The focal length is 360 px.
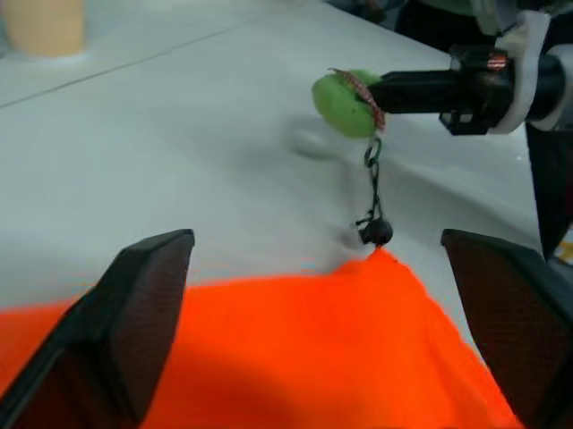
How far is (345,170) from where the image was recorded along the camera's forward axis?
282 mm

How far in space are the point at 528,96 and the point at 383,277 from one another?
6.08 inches

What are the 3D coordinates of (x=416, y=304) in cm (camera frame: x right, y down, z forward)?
(7.1, 4.8, 19.0)

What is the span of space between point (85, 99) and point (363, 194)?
0.729 feet

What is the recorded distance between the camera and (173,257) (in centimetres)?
8.5

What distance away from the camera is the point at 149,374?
70 mm

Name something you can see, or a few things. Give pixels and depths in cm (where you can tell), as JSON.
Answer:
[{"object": "fabric", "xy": [268, 366]}, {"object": "tag", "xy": [344, 103], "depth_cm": 24.7}]

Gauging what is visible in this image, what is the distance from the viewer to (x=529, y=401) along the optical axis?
0.215 feet

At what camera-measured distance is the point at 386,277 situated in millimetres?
202

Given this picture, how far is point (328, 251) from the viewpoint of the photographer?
21.6cm

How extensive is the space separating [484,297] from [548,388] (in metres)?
0.023

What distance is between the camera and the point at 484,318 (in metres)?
0.081

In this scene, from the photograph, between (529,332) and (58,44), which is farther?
(58,44)

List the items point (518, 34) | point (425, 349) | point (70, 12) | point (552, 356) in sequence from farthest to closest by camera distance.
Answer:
1. point (70, 12)
2. point (518, 34)
3. point (425, 349)
4. point (552, 356)

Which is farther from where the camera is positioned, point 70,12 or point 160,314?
point 70,12

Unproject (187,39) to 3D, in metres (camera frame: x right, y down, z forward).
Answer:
(-0.110, -0.198, 0.393)

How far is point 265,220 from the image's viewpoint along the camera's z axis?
223 millimetres

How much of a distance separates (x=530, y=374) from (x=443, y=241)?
43 millimetres
